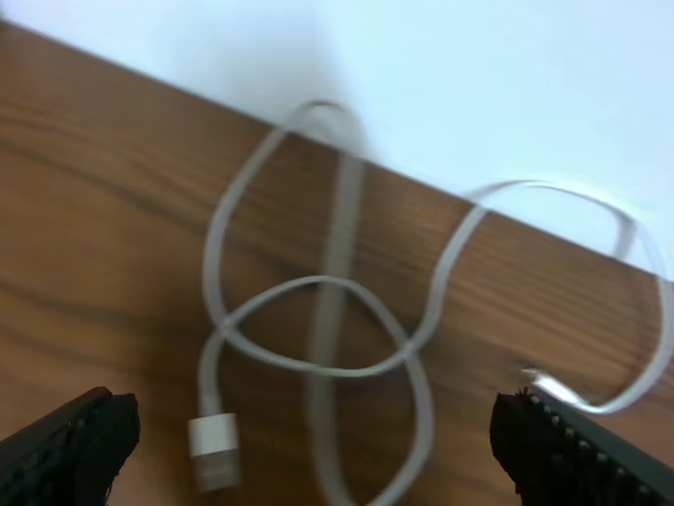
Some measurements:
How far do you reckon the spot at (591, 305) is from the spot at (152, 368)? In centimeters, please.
About 22.0 centimeters.
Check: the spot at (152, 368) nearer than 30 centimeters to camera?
Yes.
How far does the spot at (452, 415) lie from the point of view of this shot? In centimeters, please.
About 20.2 centimeters.
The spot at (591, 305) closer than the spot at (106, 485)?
No.
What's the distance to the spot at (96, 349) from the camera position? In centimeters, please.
About 18.6 centimeters.
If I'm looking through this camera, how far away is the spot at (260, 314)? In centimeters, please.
About 20.7 centimeters.
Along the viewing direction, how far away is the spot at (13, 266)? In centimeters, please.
About 19.6 centimeters.
